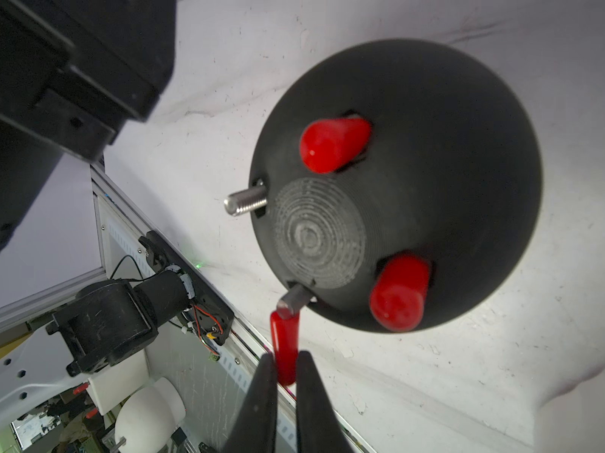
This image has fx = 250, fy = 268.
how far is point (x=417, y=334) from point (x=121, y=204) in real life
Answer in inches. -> About 19.6 inches.
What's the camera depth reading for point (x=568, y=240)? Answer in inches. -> About 5.7 inches.
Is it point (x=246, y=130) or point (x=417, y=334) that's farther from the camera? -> Point (x=246, y=130).
